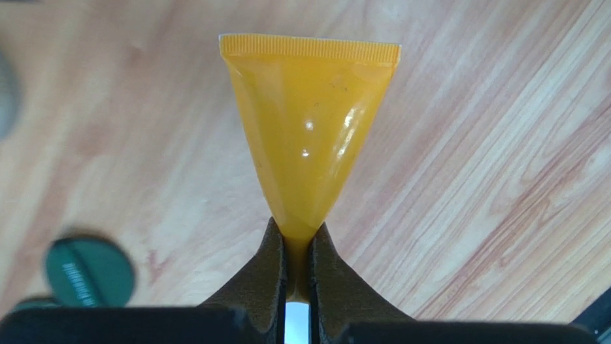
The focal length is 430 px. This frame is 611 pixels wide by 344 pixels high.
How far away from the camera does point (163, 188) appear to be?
0.217m

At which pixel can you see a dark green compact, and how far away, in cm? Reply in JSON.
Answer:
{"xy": [88, 272], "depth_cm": 22.7}

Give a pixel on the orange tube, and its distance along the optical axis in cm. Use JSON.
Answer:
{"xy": [308, 127], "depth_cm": 10.7}

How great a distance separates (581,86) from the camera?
0.608 feet

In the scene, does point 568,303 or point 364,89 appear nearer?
point 364,89

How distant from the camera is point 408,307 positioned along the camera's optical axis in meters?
0.230

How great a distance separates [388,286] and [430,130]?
86 mm

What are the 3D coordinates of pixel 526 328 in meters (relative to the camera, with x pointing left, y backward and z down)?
(-0.018, -0.034, 0.012)

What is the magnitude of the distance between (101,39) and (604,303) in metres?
0.284

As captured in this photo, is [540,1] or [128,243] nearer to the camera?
[540,1]

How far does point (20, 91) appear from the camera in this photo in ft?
0.675

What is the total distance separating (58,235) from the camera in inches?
9.10

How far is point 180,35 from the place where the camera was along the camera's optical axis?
192mm

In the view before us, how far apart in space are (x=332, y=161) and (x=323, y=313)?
0.150 feet

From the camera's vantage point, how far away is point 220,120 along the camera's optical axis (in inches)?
7.99

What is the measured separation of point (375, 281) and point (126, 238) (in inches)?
5.37

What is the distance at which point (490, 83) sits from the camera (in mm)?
188

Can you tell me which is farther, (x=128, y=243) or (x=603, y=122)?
(x=128, y=243)

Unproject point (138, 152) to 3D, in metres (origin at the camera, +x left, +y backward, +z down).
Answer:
(0.084, -0.212, -0.010)
